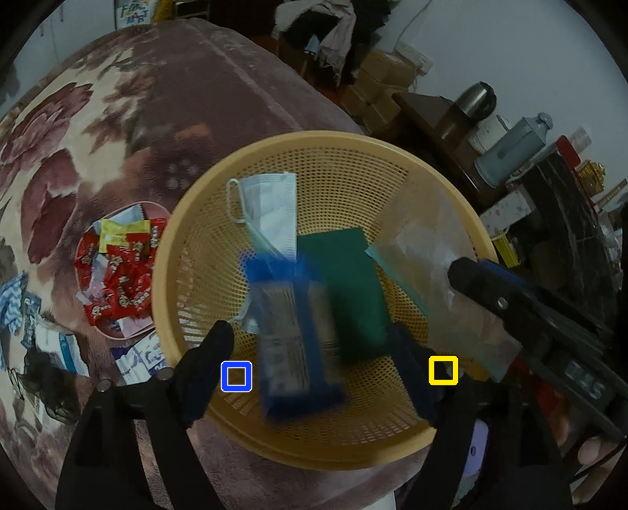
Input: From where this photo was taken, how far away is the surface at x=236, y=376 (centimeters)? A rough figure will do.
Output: 17 cm.
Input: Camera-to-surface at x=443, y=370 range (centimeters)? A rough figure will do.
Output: 7 cm.
